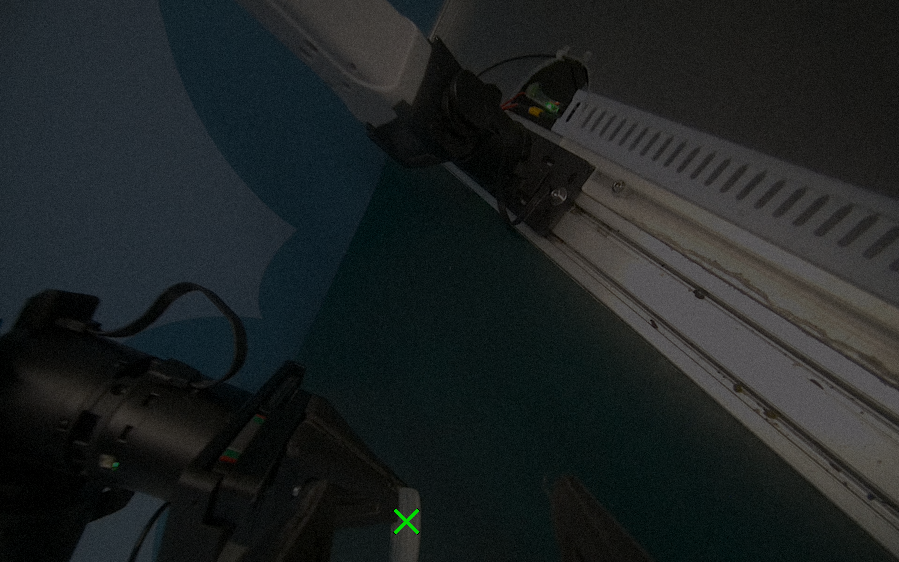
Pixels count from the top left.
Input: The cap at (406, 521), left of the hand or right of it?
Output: left
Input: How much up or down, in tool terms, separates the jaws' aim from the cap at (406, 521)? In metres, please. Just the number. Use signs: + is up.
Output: -0.075
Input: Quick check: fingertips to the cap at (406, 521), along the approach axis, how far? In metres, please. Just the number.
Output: 0.034
